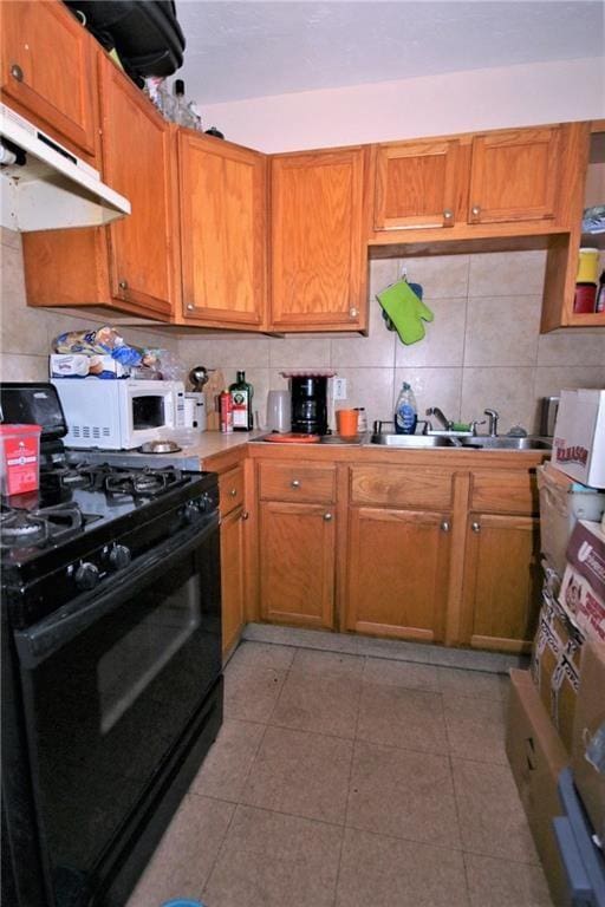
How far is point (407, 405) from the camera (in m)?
2.102
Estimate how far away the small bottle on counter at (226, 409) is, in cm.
216.6
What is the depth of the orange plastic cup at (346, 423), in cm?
210.2
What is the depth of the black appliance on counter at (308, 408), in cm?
219.1
